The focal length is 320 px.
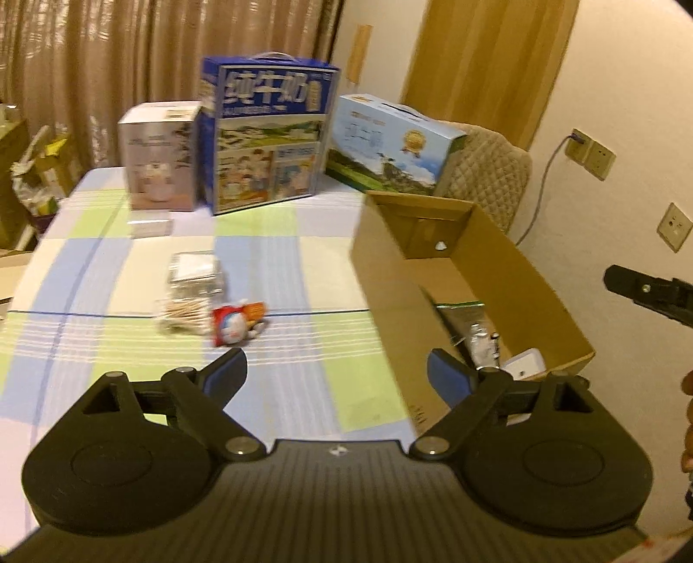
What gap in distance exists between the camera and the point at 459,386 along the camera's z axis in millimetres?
109

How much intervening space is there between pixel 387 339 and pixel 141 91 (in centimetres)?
145.7

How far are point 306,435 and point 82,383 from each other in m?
0.269

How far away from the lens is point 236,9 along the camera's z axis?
99.8 cm

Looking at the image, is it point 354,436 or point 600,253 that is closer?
point 354,436

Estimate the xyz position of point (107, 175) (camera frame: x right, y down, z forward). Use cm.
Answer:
(-53.2, -22.9, 58.2)

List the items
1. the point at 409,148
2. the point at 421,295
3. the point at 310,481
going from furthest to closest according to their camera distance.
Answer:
the point at 409,148
the point at 421,295
the point at 310,481

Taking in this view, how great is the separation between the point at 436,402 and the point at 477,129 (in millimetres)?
747

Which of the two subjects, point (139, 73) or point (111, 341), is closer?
point (111, 341)

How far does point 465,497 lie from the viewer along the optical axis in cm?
4.4

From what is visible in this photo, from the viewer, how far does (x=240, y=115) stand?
1.469 feet

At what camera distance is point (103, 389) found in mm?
73

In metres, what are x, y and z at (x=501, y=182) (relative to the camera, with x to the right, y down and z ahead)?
(0.489, -0.276, 0.859)

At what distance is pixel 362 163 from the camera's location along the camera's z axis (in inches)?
26.72

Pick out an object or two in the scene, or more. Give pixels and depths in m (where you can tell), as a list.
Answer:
- light blue carton (390,143): 0.617 m
- open cardboard box (390,277): 0.384 m
- tall blue milk carton (267,134): 0.500 m
- checked tablecloth (282,381): 0.349 m
- white carton (160,160): 0.460 m
- clear plastic box (195,271)

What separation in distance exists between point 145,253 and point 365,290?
1.141ft

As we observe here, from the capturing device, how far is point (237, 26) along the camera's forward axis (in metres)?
1.058

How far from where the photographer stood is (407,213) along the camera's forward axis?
494 millimetres
